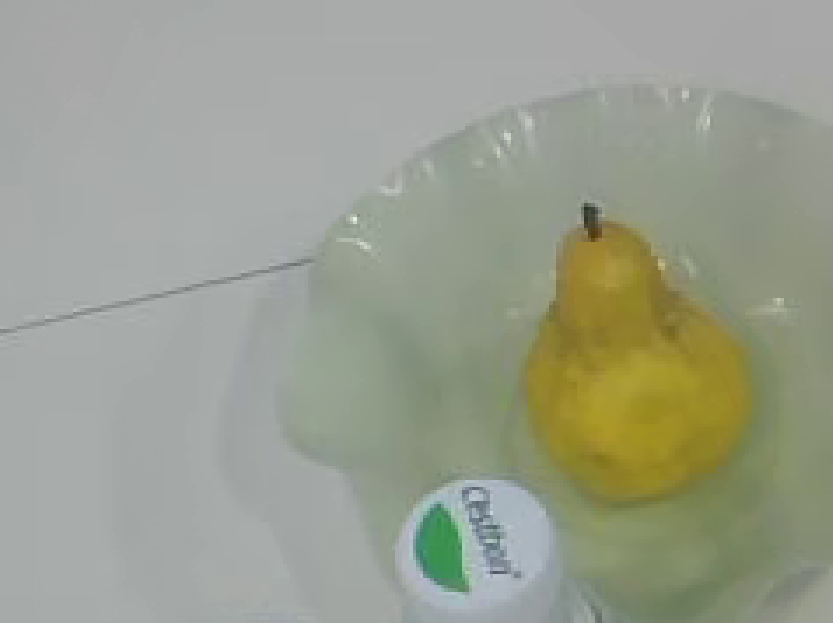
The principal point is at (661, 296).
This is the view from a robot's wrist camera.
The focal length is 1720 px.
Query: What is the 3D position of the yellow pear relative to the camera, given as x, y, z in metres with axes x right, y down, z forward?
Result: (-0.008, 0.025, 0.510)
